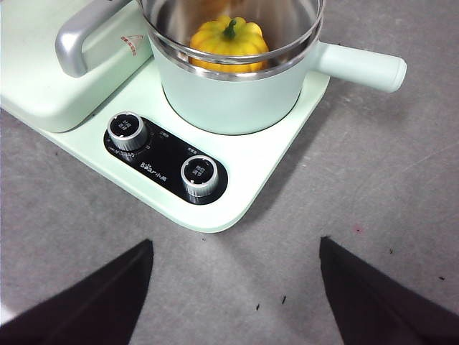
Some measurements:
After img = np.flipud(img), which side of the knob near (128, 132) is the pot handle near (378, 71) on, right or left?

right

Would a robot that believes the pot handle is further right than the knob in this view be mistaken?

no

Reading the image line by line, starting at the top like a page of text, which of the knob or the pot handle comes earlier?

the pot handle

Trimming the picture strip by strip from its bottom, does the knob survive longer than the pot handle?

no

